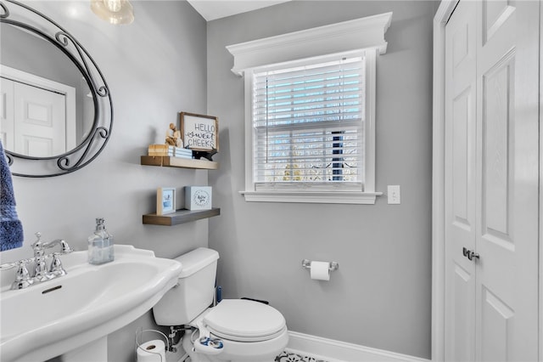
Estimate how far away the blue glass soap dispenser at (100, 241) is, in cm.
117.3
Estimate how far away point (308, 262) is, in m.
1.764
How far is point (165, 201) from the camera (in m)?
1.554
